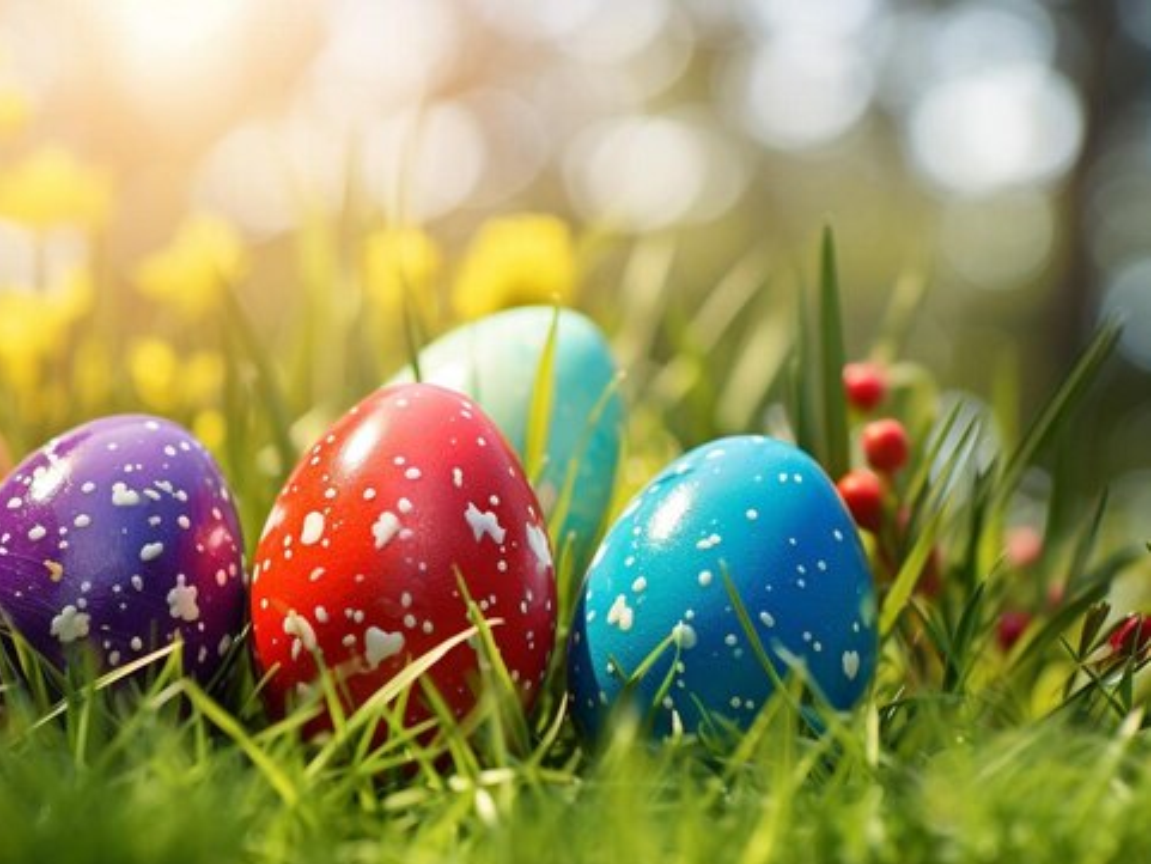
object width the blue speckled egg located at (695, 606) (millimetres) = 43
the blade of grass located at (831, 364) grip opening (millimetres) = 4
the berry cluster located at (881, 472) long side (millimetres) = 40
the painted eggshell located at (403, 556) grasp width (millimetres) = 46
